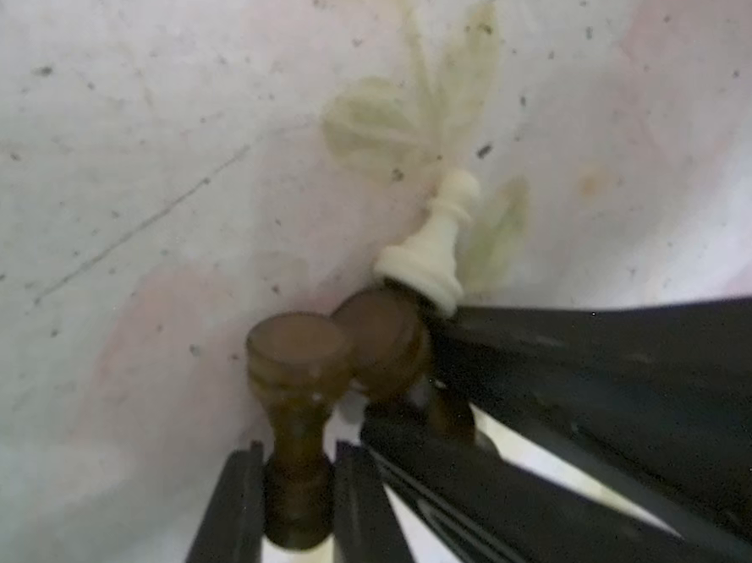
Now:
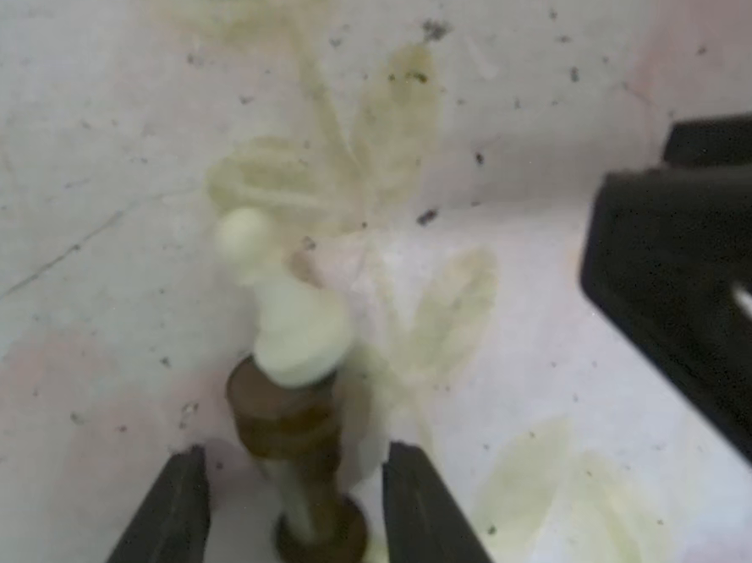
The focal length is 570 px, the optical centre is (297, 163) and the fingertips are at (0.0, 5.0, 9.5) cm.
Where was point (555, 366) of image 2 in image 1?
[561, 275]
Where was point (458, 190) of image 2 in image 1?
[507, 127]
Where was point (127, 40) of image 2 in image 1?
out of view
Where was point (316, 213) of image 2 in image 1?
[405, 147]
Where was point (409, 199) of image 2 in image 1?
[473, 134]
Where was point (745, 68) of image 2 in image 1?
[691, 34]
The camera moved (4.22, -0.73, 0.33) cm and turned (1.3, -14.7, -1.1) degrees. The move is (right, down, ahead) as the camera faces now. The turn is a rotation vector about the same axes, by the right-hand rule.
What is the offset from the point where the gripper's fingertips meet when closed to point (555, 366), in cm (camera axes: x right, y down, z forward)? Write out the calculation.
Match in image 1: (561, 275)
Lens distortion: small
Without the rotation = (561, 275) rotated by (-1.3, 14.7, 1.1) degrees = (767, 317)
Disparity in x = 767 − 555 = 212 px
Pixels from centre = 767 − 297 = 470 px
Depth = (focal length × move right − pixels from centre × move ahead) / disparity = (570 × 4.22 − 470 × 0.33) / 212 = (2405.4 − 155.1) / 212 = 2250.3 / 212 = 10.6 cm
Right of the camera ≈ 4.8 cm
Down from the camera ≈ 3.6 cm
Offset = (right, down, depth) − fingertips = (4.8, 3.6, 10.6) − (0.0, 5.0, 9.5) = (4.8, -1.4, 1.1) cm
Between the fingers? no
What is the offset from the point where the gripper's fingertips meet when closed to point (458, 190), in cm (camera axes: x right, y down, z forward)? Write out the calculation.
Match in image 1: (507, 127)
Lens distortion: small
Without the rotation = (507, 127) rotated by (-1.3, 14.7, 1.1) degrees = (695, 142)
Disparity in x = 695 − 458 = 237 px
Pixels from centre = 695 − 297 = 398 px
Depth = (focal length × move right − pixels from centre × move ahead) / disparity = (570 × 4.22 − 398 × 0.33) / 237 = (2405.4 − 131.34) / 237 = 2274.06 / 237 = 9.6 cm
Right of the camera = (x − centre x) × depth / focal length = (458 − 297) × 9.6 / 570 = 2.7 cm
Down from the camera = (y − centre y) × depth / focal length = (190 − 163) × 9.6 / 570 = 0.5 cm
Offset = (right, down, depth) − fingertips = (2.7, 0.5, 9.6) − (0.0, 5.0, 9.5) = (2.7, -4.5, 0.1) cm
Between the fingers? no
